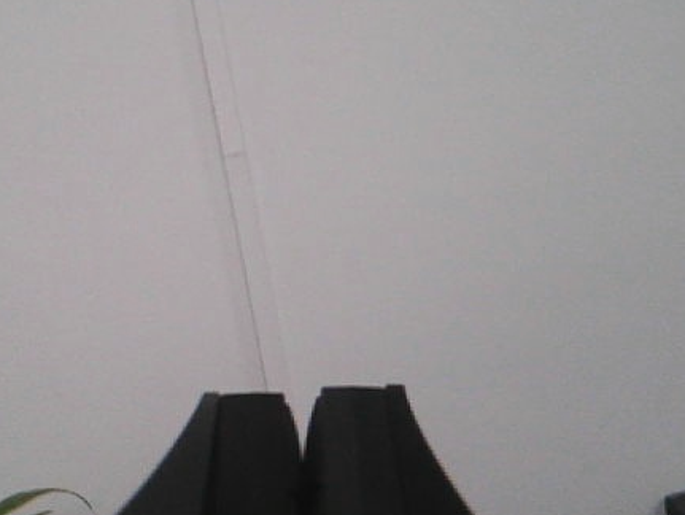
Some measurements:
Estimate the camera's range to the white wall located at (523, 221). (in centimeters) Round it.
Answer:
93
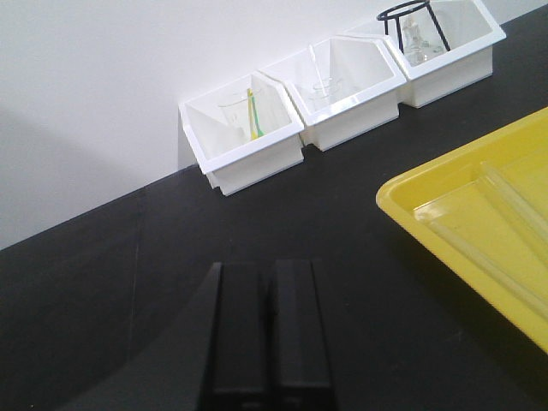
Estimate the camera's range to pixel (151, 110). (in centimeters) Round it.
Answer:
75
